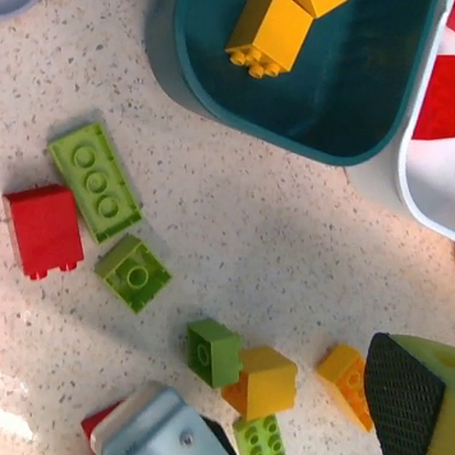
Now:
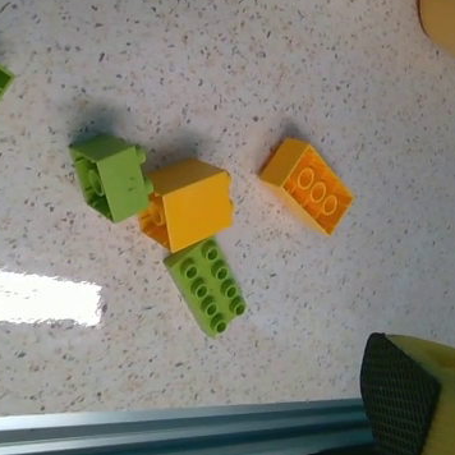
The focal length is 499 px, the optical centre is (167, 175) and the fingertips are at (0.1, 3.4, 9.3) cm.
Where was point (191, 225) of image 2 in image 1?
[264, 401]
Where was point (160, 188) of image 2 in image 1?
[247, 368]
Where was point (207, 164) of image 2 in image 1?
[279, 353]
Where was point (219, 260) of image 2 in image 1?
[276, 433]
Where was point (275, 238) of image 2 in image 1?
[321, 424]
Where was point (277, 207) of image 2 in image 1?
[326, 398]
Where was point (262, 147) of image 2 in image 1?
[321, 346]
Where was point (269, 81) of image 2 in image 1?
[333, 296]
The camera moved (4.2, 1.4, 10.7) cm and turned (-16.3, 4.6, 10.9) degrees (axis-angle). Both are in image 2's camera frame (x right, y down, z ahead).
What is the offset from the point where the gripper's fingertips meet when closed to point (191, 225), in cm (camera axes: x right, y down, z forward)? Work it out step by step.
In image 1: (264, 401)
Lens distortion: small
Corrected for the turn = (264, 401) rotated by (16.3, -4.6, -10.9) degrees = (242, 228)
Disparity in x = 242 - 191 = 51 px
Pixels from centre = 242 - 167 = 75 px
Depth = (focal length · move right - pixels from centre · move ahead) / disparity = (499 · 4.2 - 75 · 10.7) / 51 = (2095.8 - 802.5) / 51 = 1293.3 / 51 = 25.4 cm
Right of the camera = (x - centre x) · depth / focal length = (191 - 167) · 25.4 / 499 = 1.2 cm
Down from the camera = (y - centre y) · depth / focal length = (225 - 175) · 25.4 / 499 = 2.5 cm
From the fingertips = (right, down, depth) - fingertips = (1.2, 2.5, 25.4) - (0.1, 3.4, 9.3) = (1.1, -0.9, 16.1) cm
Would closing now pinch that exact spot? no
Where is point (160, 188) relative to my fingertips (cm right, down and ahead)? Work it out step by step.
In image 1: (247, 368)
Lens distortion: small
Corrected for the turn = (247, 368) rotated by (16.3, -4.6, -10.9) degrees = (222, 204)
Disparity in x = 222 - 160 = 62 px
Pixels from centre = 222 - 167 = 55 px
Depth = (focal length · move right - pixels from centre · move ahead) / disparity = (499 · 4.2 - 55 · 10.7) / 62 = (2095.8 - 588.5) / 62 = 1507.3 / 62 = 24.3 cm
Right of the camera = (x - centre x) · depth / focal length = (160 - 167) · 24.3 / 499 = -0.3 cm
Down from the camera = (y - centre y) · depth / focal length = (188 - 175) · 24.3 / 499 = 0.6 cm
From the fingertips = (right, down, depth) - fingertips = (-0.3, 0.6, 24.3) - (0.1, 3.4, 9.3) = (-0.4, -2.8, 15.0) cm
Would closing now pinch that exact spot? no
